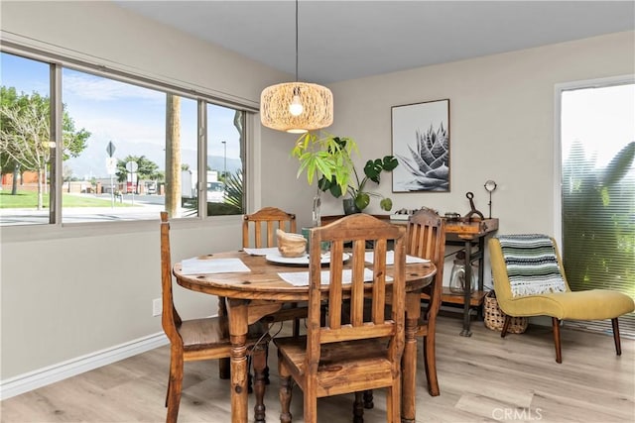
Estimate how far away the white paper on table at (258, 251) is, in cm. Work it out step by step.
Edges: (243, 251), (278, 250)
Real size ≈ 22.2 cm
Apparent size = √((278 - 243)² + (251 - 250)²) = 35 px
Focal length ≈ 410 px
Depth = focal length · real size / apparent size = 410 · 22.2 / 35 = 260.1 cm
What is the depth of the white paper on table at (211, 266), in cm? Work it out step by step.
Edges: (180, 267), (249, 268)
Real size ≈ 34.9 cm
Apparent size = √((249 - 180)² + (268 - 267)²) = 69 px
Depth = focal length · real size / apparent size = 410 · 34.9 / 69 = 207.4 cm
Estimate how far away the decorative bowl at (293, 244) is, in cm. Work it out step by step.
Edges: (277, 243), (306, 243)
Real size ≈ 16.4 cm
Apparent size = 306 - 277 = 29 px
Depth = focal length · real size / apparent size = 410 · 16.4 / 29 = 231.9 cm
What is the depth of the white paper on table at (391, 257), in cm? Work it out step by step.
Edges: (364, 260), (429, 260)
Real size ≈ 36.6 cm
Apparent size = 429 - 364 = 65 px
Depth = focal length · real size / apparent size = 410 · 36.6 / 65 = 230.9 cm
